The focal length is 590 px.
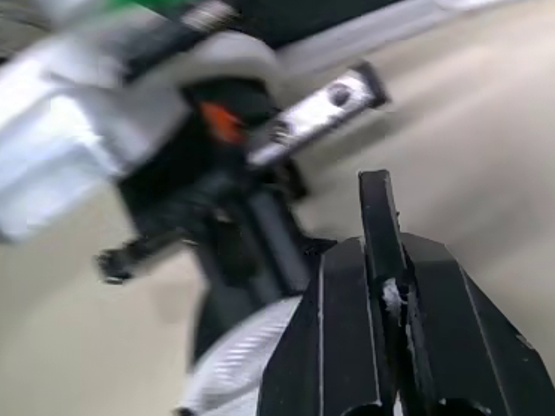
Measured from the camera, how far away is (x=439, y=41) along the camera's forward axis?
26.1 centimetres

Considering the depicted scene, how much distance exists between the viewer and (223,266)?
0.574 feet

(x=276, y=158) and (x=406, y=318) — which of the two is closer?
(x=406, y=318)

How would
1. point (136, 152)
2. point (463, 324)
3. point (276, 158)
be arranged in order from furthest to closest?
point (276, 158)
point (136, 152)
point (463, 324)

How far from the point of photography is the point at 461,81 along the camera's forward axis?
9.87 inches

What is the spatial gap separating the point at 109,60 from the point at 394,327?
8.0cm

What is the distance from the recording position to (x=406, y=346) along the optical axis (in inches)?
3.02

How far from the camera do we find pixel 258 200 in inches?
6.61

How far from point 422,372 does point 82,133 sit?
8.1 centimetres

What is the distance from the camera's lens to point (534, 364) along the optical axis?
0.216 ft

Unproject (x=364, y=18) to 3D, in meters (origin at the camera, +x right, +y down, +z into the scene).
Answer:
(0.037, -0.081, 0.247)

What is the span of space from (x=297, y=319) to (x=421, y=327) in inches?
0.63

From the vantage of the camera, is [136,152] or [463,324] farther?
[136,152]

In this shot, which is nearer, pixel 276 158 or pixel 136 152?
pixel 136 152

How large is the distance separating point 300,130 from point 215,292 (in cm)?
5.5

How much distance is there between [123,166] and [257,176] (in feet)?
0.17

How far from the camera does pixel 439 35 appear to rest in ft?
0.86

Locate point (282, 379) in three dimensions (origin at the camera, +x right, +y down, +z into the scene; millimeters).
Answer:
(1, 20, 69)

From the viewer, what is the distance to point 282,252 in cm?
16.9

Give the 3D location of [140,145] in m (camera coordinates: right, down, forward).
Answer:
(-0.027, -0.013, 0.122)

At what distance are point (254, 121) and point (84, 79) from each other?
0.06m

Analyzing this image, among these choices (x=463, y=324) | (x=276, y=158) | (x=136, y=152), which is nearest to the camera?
(x=463, y=324)

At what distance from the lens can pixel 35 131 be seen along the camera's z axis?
0.12 m
